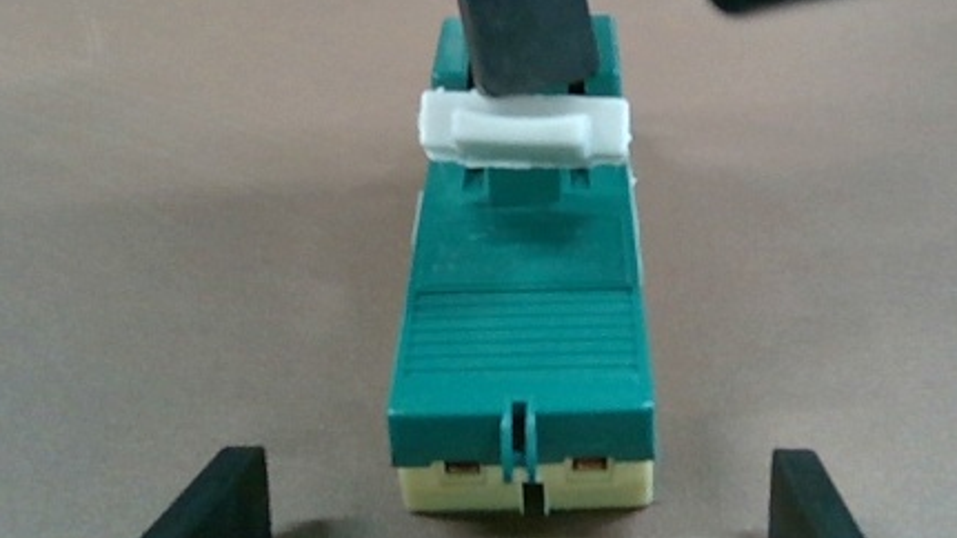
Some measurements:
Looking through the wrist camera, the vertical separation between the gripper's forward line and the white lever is 71 millimetres up.
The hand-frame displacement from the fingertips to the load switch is 1 millimetre right, 38 millimetres up and 10 millimetres back.
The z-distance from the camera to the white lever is 157 millimetres.
